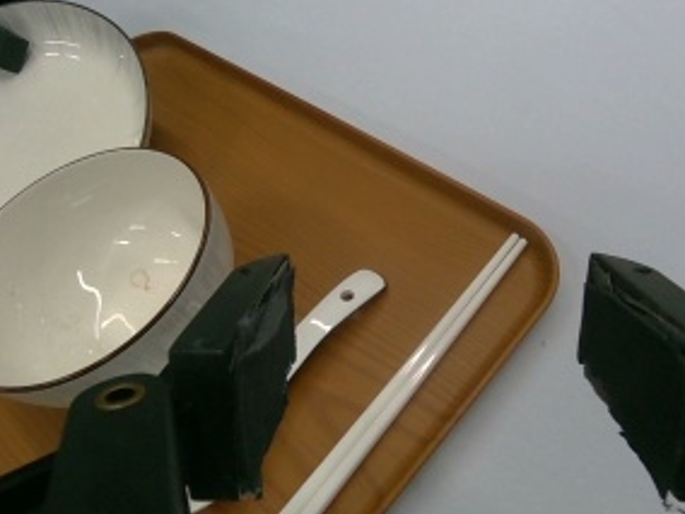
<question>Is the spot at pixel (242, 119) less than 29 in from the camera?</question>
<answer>Yes.</answer>
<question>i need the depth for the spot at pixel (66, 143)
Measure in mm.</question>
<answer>347</answer>
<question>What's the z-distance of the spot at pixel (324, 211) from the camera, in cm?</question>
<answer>28.6</answer>
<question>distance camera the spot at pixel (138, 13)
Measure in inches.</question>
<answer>18.6</answer>
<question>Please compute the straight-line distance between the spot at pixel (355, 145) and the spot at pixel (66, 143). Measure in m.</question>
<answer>0.185</answer>
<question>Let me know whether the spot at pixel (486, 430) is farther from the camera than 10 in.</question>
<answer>No.</answer>
